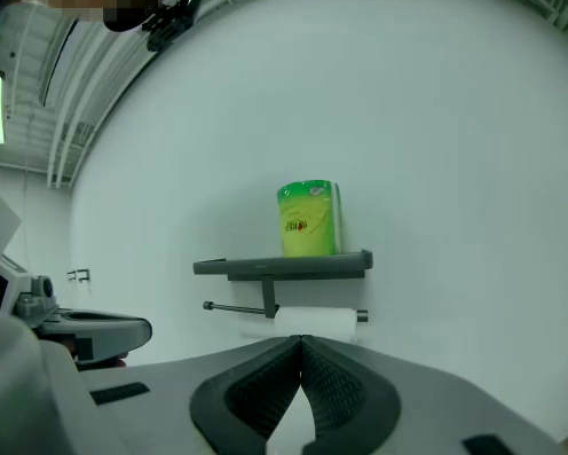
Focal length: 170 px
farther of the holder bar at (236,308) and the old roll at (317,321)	the holder bar
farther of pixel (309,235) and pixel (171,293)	pixel (171,293)
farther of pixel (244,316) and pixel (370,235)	pixel (244,316)
